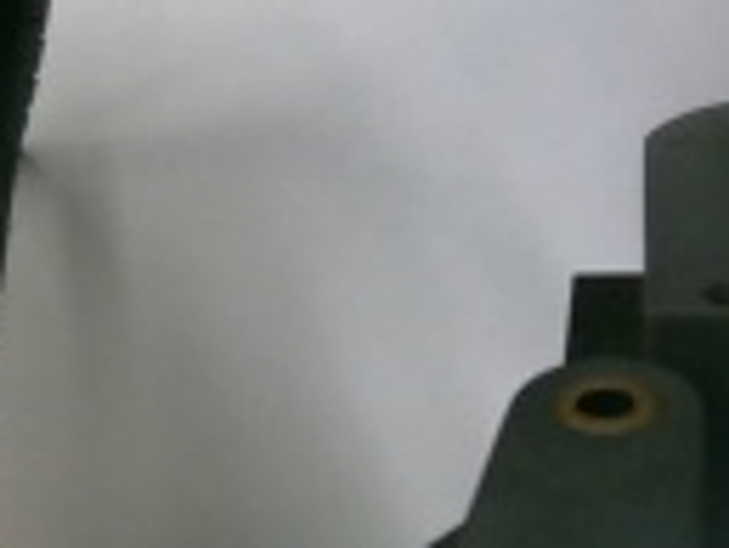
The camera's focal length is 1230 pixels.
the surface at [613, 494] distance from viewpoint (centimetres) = 6.2
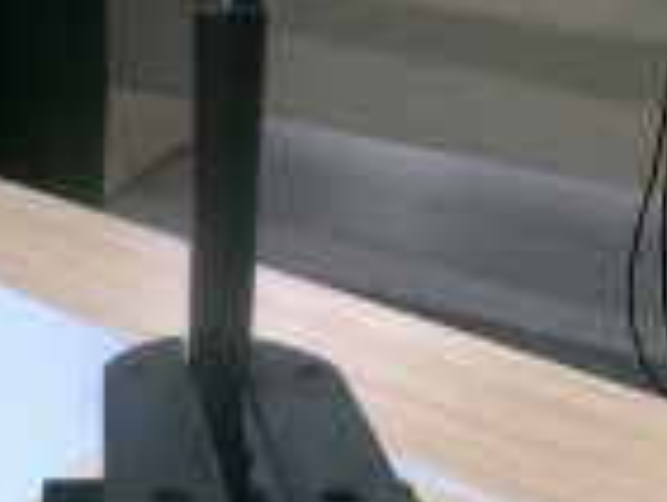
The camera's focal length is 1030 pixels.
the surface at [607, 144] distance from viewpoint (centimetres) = 141.2
